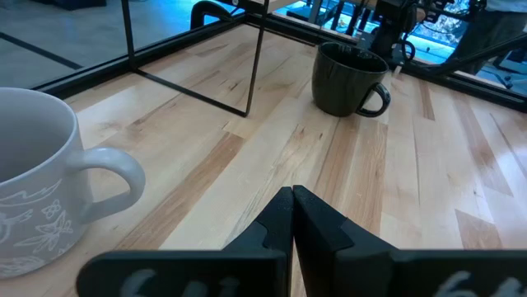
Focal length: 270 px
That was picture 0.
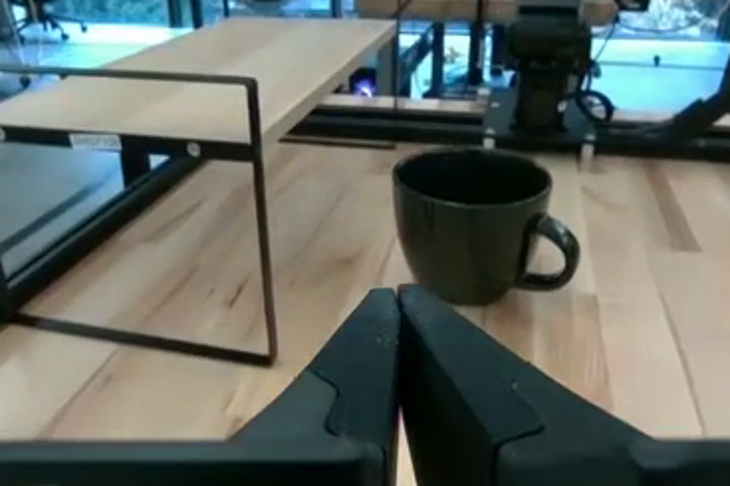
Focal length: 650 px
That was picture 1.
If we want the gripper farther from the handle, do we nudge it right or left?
left
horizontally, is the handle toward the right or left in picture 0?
left
